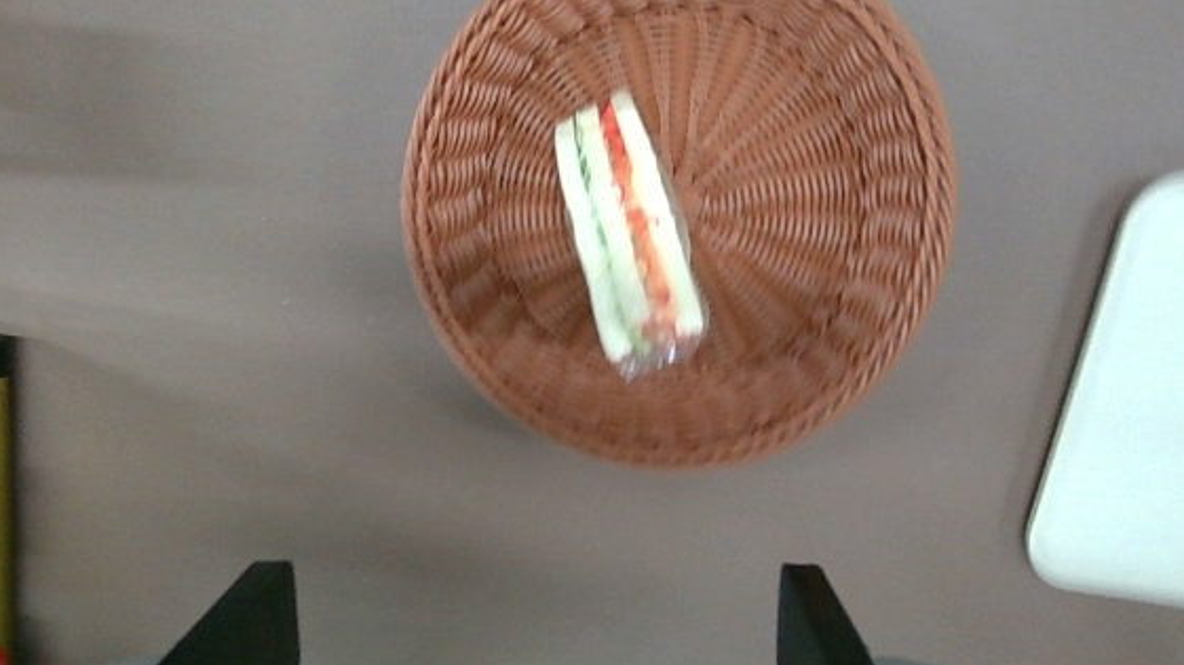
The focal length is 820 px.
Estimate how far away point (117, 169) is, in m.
0.495
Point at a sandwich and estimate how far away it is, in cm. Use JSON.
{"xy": [627, 235], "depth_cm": 40.0}
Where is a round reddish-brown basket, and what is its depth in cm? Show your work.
Location: (811, 112)
Endpoints: (440, 330), (918, 56)
Apparent size = sqrt((918 - 440)^2 + (330 - 56)^2) = 551 px
Physical size: about 28.9 cm
Distance from the camera = focal length * physical size / apparent size = 820 * 28.9 / 551 = 43.0 cm
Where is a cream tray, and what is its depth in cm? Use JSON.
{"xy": [1172, 406], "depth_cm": 51.0}
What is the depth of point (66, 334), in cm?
52.0
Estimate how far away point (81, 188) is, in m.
0.498
